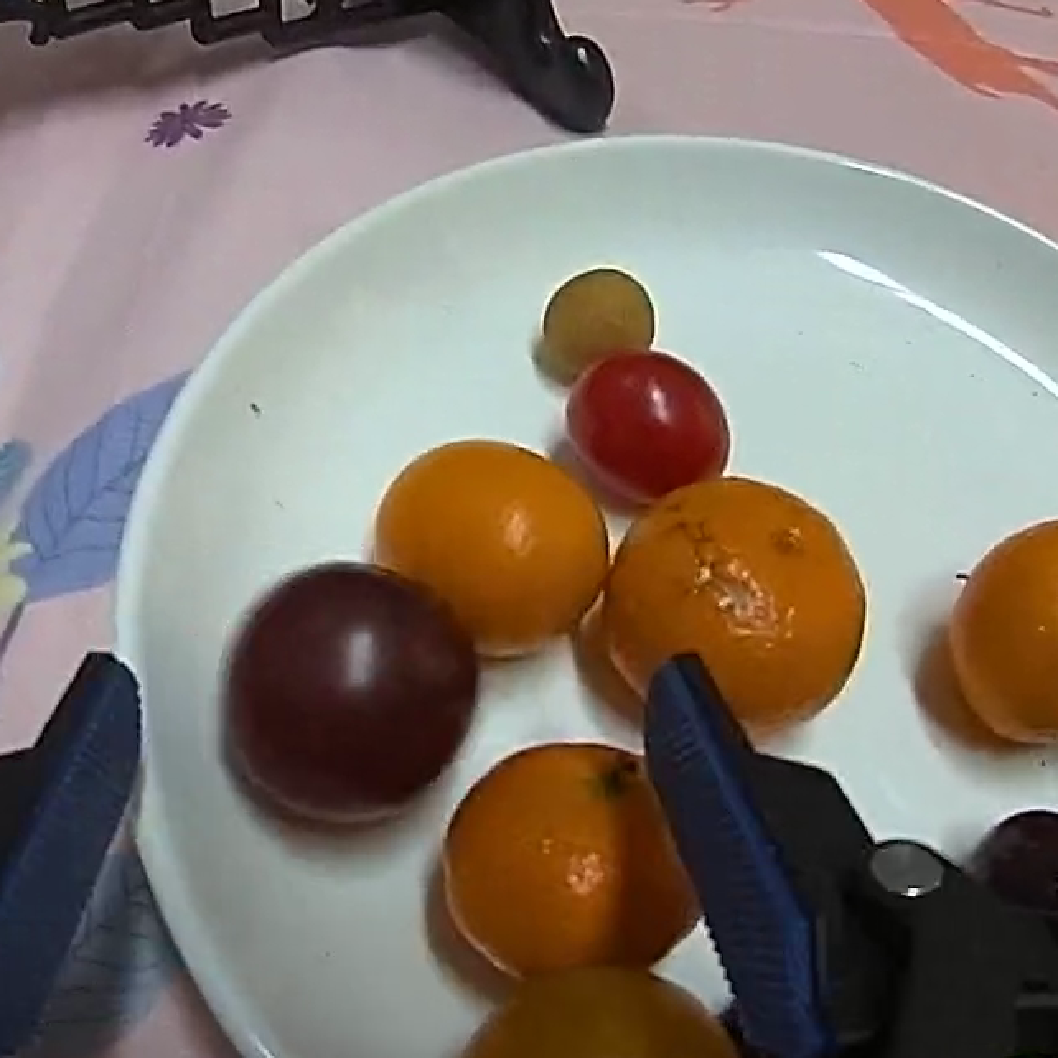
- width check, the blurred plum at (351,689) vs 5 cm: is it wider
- no
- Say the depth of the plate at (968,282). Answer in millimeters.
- It's roughly 230 mm from the lens.
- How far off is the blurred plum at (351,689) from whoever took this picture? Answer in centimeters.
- I'd say 13.4 cm.
